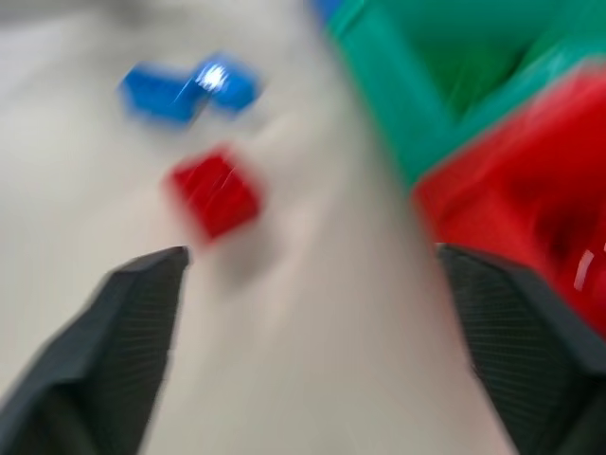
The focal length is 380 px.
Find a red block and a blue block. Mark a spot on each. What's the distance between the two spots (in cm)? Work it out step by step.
Red block: at (211, 185), depth ≈ 15.4 cm
Blue block: at (230, 84), depth ≈ 19.2 cm
Gap in the image plane ≈ 5.6 cm
Depth gap = 19.2 - 15.4 = 3.8 cm
Total distance = sqrt(gap in the image plane^2 + depth gap^2) = sqrt(5.6^2 + 3.8^2) = 6.8 cm
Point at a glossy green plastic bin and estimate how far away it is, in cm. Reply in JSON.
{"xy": [401, 45], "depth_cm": 17.5}
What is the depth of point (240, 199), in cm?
15.4
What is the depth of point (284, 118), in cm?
21.4
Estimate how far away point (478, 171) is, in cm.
12.9
